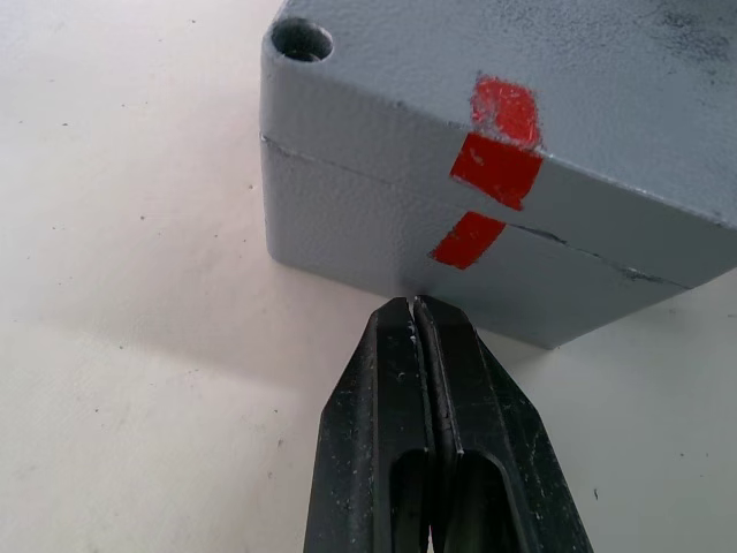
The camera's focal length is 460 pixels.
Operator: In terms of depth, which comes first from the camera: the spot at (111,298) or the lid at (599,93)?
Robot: lid at (599,93)
